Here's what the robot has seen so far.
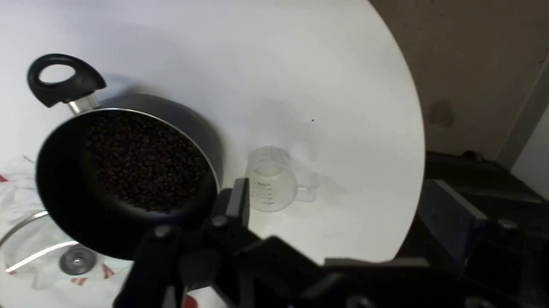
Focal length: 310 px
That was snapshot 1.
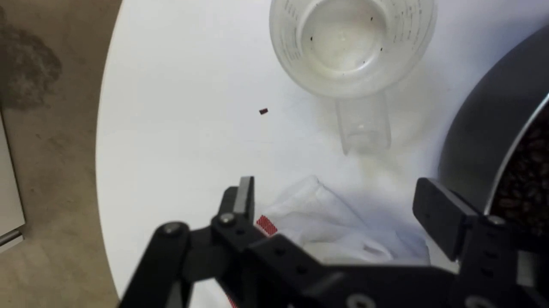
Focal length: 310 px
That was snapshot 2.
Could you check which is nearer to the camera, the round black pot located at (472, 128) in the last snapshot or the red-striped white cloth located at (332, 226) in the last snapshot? The round black pot
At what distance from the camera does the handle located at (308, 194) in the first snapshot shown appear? About 0.570 m
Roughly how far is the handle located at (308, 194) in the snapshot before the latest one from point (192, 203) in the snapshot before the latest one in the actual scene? About 0.206 m
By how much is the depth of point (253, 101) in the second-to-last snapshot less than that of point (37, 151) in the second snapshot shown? 0.933 m
